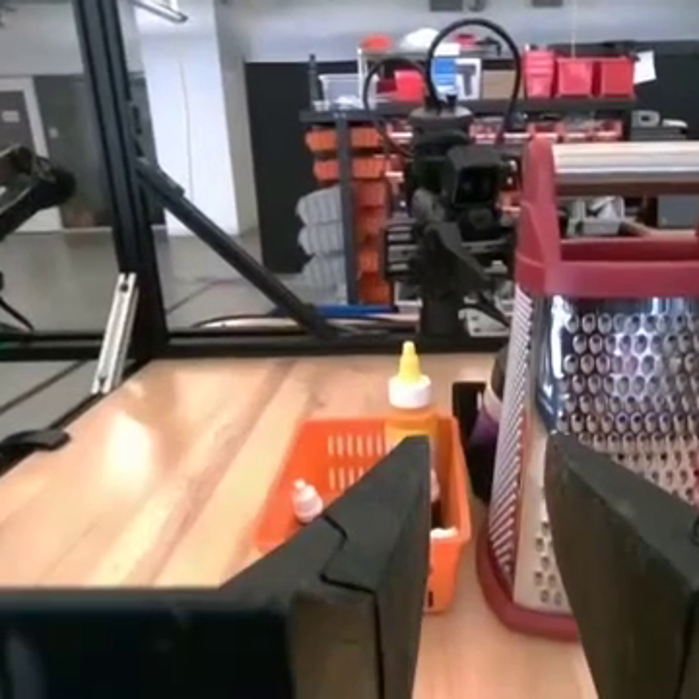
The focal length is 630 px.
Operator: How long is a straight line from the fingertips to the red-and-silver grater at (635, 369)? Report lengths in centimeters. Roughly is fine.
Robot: Estimated at 20 centimeters.
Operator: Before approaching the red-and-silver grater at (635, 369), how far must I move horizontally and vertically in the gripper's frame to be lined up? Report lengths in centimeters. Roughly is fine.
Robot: Shift 9 centimeters to the right and 5 centimeters down.
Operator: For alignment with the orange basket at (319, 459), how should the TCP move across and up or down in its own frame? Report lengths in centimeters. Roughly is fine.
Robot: To center the orange basket at (319, 459) on the tool axis, the gripper moves 9 centimeters to the left and 17 centimeters down.
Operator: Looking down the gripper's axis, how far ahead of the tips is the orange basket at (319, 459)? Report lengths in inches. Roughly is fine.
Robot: About 12 inches.
